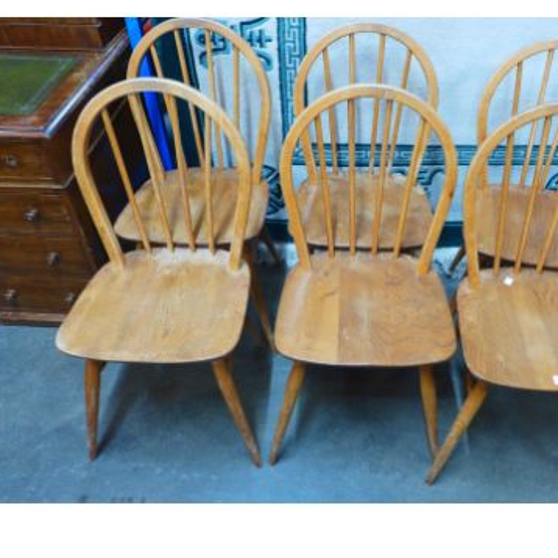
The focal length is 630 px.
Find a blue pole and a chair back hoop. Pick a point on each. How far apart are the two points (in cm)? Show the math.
Blue pole: pixel (150, 97), depth ~ 182.5 cm
Chair back hoop: pixel (150, 155), depth ~ 144.1 cm
Offset across the image ~ 26.1 cm
Depth offset = 182.5 - 144.1 = 38.4 cm
Distance = sqrt(offset across the image**2 + depth offset**2) = sqrt(26.1**2 + 38.4**2) = 46.4 cm
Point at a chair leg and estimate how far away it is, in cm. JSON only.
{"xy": [259, 298], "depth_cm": 168.2}
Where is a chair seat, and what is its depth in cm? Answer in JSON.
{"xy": [159, 309], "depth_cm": 138.9}
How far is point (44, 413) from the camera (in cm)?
164.3
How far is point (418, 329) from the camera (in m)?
1.360
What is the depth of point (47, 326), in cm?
185.2
